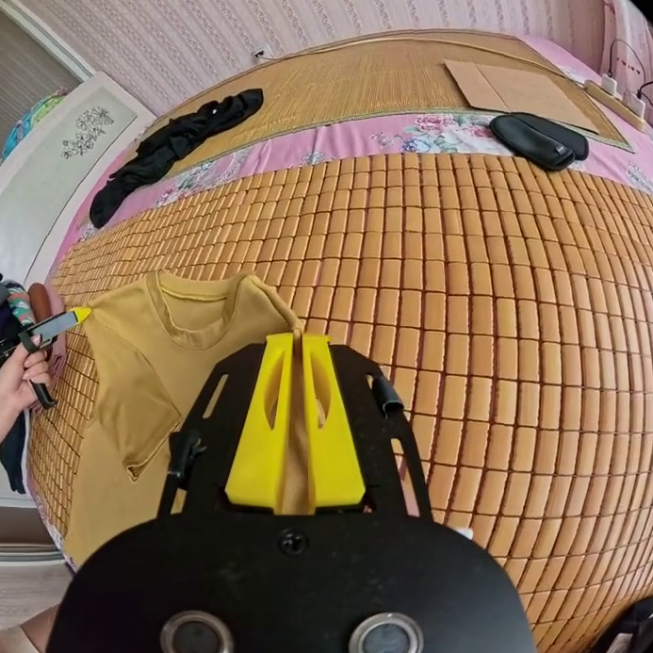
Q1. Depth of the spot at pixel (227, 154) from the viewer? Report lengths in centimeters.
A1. 45.1 centimetres

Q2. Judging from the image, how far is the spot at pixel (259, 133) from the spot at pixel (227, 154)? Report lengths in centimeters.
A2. 7.8 centimetres

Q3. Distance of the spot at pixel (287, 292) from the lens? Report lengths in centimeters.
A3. 26.5 centimetres

